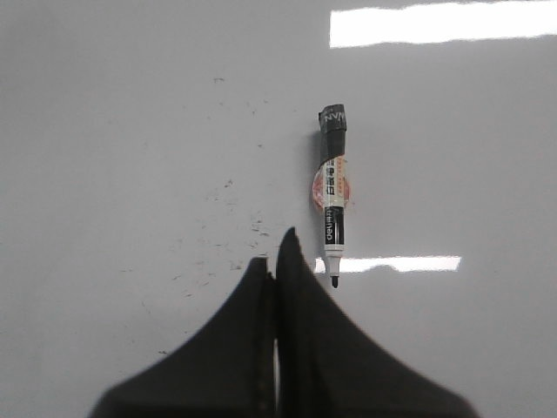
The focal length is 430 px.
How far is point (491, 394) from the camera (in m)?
0.309
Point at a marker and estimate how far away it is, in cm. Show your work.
Position in the image: (335, 191)
Opposite edges: (329, 106), (336, 286)
Span in the image = sqrt((336 - 329)^2 + (286 - 106)^2) = 180 px
Physical span ≈ 13.7 cm
Distance = focal length * physical span / span in the image = 430 * 13.7 / 180 = 32.7 cm
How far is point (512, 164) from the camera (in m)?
0.345
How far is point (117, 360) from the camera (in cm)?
31.9
